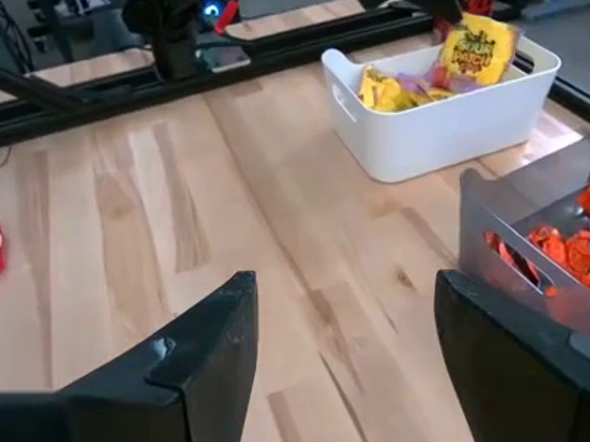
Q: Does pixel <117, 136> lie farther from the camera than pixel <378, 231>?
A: yes
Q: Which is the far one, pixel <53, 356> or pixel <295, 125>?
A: pixel <295, 125>
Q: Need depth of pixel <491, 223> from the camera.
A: about 29.7 centimeters
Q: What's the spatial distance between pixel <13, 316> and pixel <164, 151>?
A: about 22.0 centimeters
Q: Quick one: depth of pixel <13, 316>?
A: about 37.7 centimeters
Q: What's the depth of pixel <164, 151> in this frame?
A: about 51.9 centimeters
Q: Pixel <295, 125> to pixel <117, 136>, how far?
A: about 20.2 centimeters
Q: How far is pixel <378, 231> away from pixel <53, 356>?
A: about 26.3 centimeters
